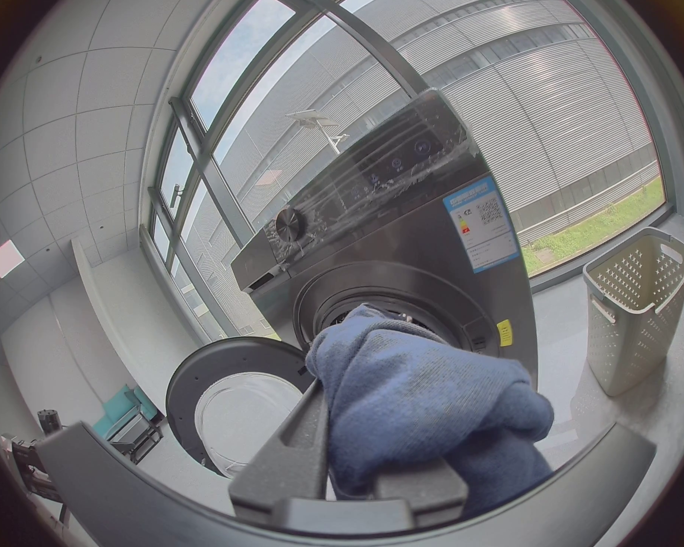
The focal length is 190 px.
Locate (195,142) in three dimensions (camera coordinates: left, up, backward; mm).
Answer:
(1317, 1174, -1264)

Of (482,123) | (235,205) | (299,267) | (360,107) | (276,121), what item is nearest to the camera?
(299,267)

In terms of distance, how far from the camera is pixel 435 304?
0.287 metres

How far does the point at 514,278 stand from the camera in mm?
207

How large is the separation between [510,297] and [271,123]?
148.0 cm

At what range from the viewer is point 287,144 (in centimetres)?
104.6

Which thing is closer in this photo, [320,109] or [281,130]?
[320,109]

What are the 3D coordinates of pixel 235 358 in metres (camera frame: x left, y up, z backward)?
(0.249, -0.200, -0.396)

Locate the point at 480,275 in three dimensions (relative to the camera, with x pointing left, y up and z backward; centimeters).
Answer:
(-18.9, -0.2, -22.9)

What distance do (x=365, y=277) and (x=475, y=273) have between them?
168 millimetres

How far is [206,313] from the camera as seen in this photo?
8.488 feet

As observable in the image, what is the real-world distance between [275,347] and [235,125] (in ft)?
5.353

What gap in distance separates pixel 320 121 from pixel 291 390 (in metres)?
1.241

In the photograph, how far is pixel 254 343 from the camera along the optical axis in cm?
42.2

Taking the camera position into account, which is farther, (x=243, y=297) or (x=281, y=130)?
(x=243, y=297)

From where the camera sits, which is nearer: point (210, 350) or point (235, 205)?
point (210, 350)

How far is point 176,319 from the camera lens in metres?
2.778

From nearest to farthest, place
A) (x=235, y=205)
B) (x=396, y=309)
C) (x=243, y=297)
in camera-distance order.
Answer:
(x=396, y=309) → (x=235, y=205) → (x=243, y=297)

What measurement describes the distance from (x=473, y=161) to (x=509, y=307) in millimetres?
208

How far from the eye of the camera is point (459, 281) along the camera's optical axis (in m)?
0.248

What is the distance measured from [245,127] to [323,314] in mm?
1514

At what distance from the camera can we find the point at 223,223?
158.7 centimetres

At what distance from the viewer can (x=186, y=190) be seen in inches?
64.06
